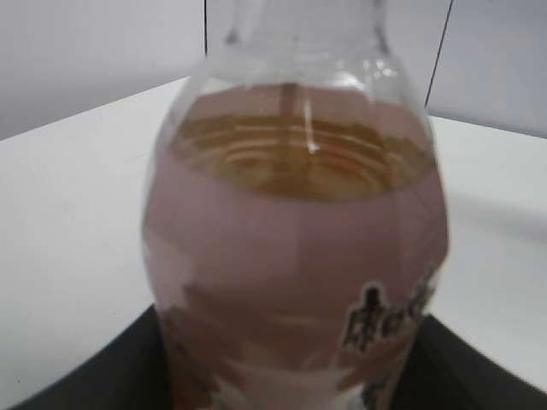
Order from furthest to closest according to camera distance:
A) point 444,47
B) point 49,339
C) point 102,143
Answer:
point 444,47 → point 102,143 → point 49,339

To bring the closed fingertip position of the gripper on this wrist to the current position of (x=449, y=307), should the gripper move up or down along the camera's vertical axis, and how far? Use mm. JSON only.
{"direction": "down", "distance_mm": 42}

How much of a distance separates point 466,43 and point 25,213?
0.538 meters

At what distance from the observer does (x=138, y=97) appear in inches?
23.96

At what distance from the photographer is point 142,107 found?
57.5cm

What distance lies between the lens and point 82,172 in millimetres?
409

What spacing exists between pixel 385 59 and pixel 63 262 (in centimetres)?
49.1

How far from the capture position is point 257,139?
383 millimetres

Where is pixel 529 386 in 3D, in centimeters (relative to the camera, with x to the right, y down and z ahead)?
(4.3, 3.3, 7.2)

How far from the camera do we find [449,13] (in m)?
0.543

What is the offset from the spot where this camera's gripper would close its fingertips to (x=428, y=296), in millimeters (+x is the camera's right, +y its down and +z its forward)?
(103, 37, 170)

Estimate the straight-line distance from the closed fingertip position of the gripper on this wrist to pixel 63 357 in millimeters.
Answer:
166

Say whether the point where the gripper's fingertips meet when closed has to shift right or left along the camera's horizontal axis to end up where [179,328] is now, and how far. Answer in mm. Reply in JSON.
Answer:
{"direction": "left", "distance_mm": 25}

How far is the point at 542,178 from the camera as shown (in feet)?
1.509

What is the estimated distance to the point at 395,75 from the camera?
0.599 meters

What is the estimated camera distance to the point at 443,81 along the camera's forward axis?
1.913ft

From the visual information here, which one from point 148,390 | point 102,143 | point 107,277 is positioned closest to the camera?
point 148,390

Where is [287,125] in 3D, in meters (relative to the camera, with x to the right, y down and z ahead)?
(0.014, -0.065, 0.419)

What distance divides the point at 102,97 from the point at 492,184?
1.738 feet

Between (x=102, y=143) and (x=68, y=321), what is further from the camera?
(x=102, y=143)

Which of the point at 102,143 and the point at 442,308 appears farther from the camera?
the point at 102,143

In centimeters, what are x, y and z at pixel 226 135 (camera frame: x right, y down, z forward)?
(-4.3, -5.0, 37.9)

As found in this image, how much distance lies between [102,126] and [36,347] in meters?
0.330

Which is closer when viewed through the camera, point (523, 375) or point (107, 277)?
point (523, 375)

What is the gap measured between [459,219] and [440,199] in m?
0.033

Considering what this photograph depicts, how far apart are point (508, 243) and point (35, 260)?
36.2 centimetres

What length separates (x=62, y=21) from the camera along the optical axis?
535 mm
